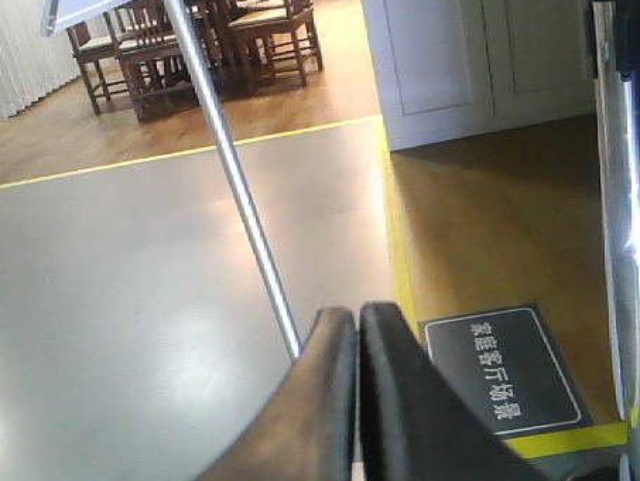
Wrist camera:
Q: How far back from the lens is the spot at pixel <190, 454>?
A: 157 cm
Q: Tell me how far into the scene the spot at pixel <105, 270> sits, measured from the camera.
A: 253 cm
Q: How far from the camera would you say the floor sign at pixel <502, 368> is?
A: 161 cm
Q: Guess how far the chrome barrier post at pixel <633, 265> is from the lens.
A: 87 cm
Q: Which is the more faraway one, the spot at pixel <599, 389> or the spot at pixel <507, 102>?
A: the spot at pixel <507, 102>
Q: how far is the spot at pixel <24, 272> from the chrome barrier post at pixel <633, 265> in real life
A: 235 cm
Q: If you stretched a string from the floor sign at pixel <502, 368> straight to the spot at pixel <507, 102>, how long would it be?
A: 164 cm
